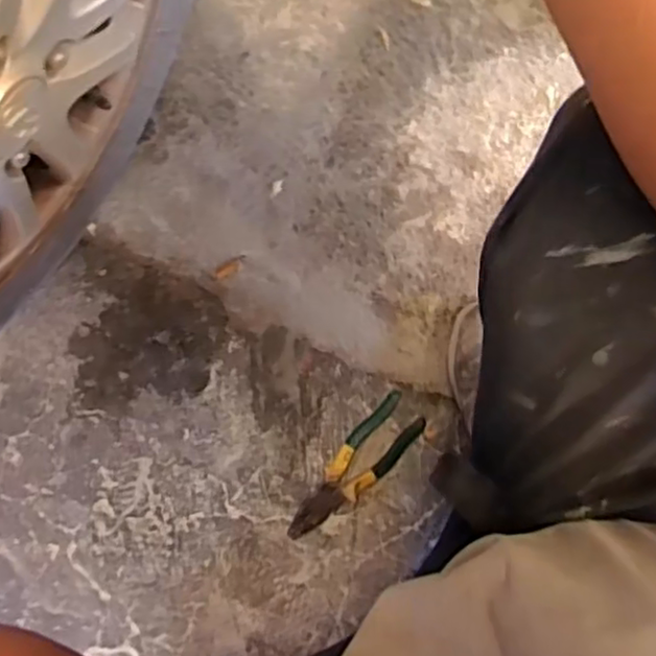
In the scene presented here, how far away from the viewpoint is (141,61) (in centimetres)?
64.5

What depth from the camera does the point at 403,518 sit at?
802mm

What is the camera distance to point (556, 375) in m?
0.44

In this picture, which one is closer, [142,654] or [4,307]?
[4,307]

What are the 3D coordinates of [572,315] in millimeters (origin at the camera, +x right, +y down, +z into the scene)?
(150, -7, 424)

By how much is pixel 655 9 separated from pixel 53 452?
0.69 meters

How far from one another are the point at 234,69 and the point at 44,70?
1.105ft

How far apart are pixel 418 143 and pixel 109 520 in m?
0.55

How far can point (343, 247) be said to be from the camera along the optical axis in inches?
31.36

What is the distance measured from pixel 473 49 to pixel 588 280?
51.0 cm

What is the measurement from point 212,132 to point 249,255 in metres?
0.14

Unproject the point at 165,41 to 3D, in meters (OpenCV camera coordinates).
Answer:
(-0.154, -0.271, 0.654)

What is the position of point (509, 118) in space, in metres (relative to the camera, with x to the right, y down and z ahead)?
(0.217, -0.251, 0.829)

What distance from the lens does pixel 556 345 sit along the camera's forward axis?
1.428 feet

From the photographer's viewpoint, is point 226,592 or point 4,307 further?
point 226,592

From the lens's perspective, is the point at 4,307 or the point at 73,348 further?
the point at 73,348

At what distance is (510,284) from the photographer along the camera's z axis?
17.94 inches

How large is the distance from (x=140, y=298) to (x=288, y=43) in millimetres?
337

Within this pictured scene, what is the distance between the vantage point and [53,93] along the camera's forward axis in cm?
52.0

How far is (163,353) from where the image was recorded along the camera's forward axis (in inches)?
30.19

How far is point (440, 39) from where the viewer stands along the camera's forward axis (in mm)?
814
